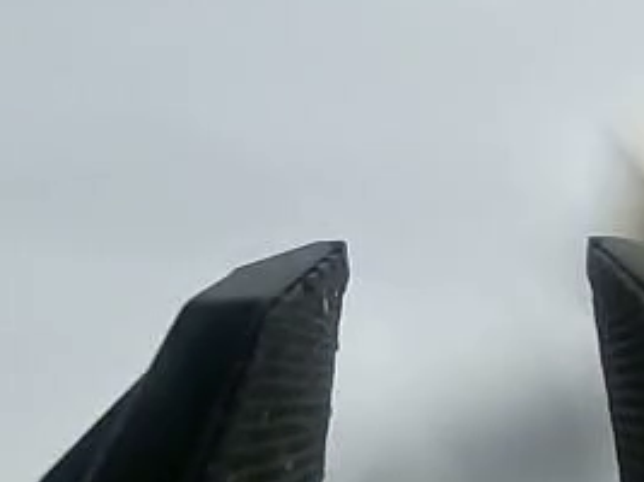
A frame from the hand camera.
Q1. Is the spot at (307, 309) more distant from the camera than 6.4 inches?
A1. No.

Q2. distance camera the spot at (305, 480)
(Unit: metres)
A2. Roughly 0.081 metres.

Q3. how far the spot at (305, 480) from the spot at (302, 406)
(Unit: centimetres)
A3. Roughly 0.8 centimetres.

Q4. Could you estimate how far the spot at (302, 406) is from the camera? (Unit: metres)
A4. Roughly 0.081 metres.

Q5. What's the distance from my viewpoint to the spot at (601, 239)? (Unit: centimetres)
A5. Roughly 8.9 centimetres.

